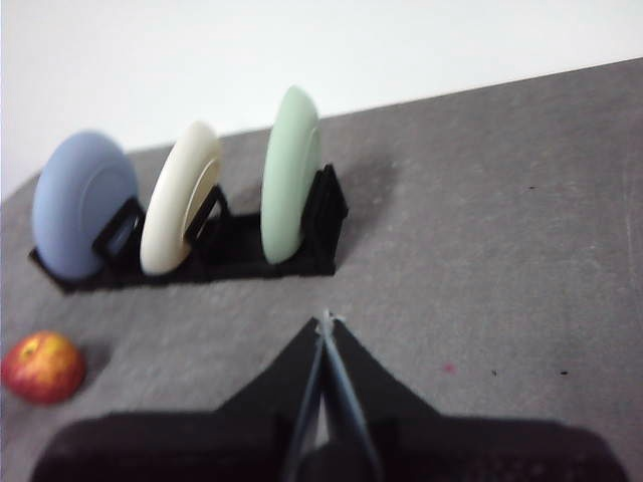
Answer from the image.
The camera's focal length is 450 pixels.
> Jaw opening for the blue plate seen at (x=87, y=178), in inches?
About 3.9 in.
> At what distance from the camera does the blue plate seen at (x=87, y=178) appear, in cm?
About 53.0 cm.
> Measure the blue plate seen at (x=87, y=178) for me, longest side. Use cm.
About 17.3 cm.
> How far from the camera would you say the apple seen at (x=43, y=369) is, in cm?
About 45.2 cm.
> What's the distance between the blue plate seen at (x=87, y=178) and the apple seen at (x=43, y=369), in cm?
About 21.5 cm.
